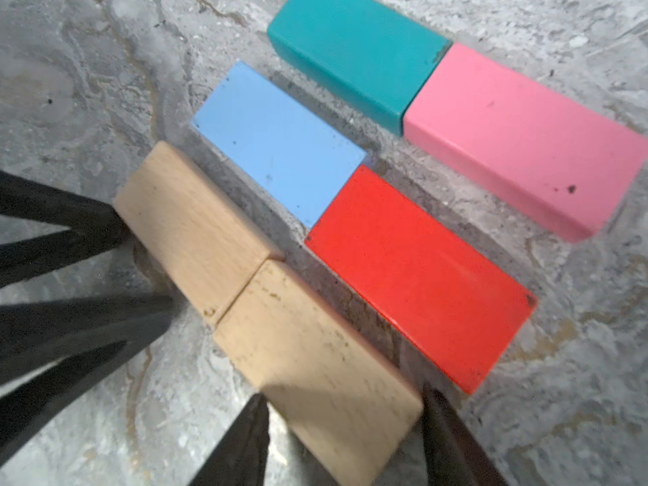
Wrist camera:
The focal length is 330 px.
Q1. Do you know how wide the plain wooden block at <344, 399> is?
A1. 3.3 cm

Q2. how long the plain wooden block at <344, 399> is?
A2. 6.4 cm

